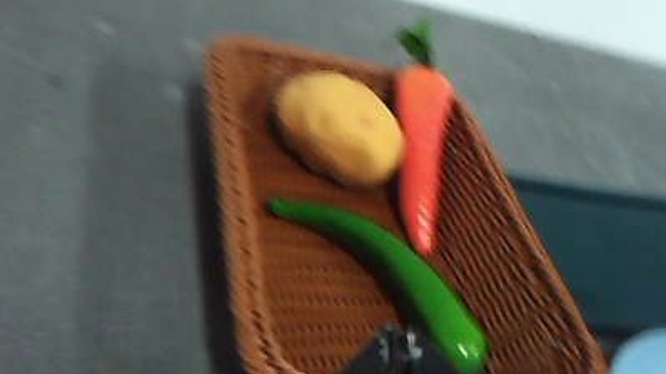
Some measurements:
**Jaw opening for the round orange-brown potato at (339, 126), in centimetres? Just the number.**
6.2

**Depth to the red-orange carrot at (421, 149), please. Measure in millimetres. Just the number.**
498

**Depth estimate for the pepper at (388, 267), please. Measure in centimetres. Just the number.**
42.9

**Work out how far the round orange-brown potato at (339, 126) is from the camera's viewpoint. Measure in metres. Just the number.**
0.466

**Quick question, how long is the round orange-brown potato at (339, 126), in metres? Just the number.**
0.093

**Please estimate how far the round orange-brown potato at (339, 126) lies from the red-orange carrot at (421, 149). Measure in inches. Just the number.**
2.4

